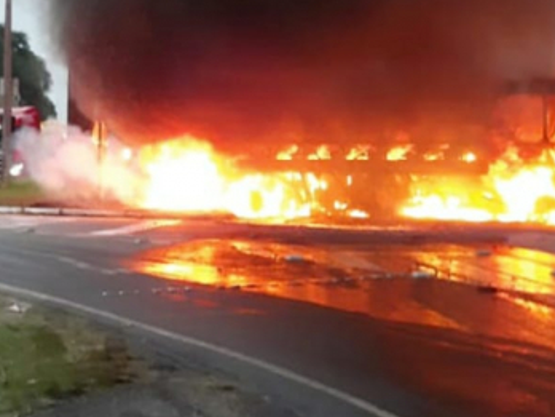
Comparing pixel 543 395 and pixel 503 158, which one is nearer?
pixel 543 395

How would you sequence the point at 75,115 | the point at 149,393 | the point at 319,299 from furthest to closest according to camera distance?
the point at 75,115, the point at 319,299, the point at 149,393

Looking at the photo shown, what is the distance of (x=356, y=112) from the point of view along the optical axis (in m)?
21.0

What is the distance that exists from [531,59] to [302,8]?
4363mm

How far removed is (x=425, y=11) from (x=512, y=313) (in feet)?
42.5

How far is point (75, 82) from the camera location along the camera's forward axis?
21.9 m

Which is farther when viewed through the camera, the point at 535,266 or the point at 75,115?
the point at 75,115

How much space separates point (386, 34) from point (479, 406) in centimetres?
1591

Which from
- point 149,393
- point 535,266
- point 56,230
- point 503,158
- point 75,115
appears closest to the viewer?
point 149,393

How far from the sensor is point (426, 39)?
836 inches

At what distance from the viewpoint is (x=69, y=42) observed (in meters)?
21.2

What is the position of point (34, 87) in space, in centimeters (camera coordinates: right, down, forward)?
(-1198, -597, 5505)

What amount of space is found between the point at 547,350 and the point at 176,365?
8.18ft

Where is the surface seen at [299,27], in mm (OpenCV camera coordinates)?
(407, -3414, 21367)

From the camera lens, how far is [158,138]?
22.4 metres

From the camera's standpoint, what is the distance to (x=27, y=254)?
12661mm

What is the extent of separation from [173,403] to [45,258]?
682cm

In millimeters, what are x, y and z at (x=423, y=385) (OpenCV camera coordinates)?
(823, 1000, 6524)

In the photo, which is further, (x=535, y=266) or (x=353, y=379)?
(x=535, y=266)

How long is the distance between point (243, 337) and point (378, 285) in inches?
118

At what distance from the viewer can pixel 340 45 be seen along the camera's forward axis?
21.4 m

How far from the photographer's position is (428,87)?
68.3ft

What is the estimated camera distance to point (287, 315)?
8781 millimetres
